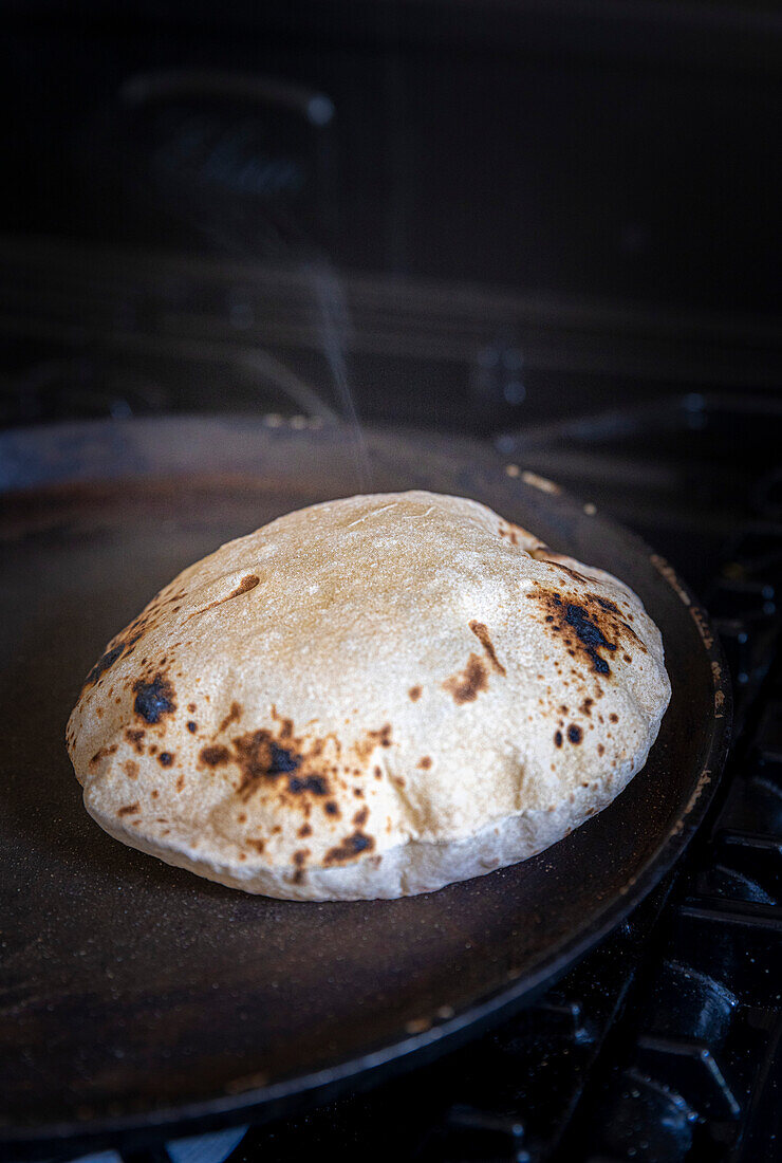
Sanity check: how long is the round flatbread seen at (370, 701) really, in inches? Just the number. -> 6.3
Can you tell how far the round flatbread seen at (370, 701) is from the camera, in inches? Just the number. -> 15.6
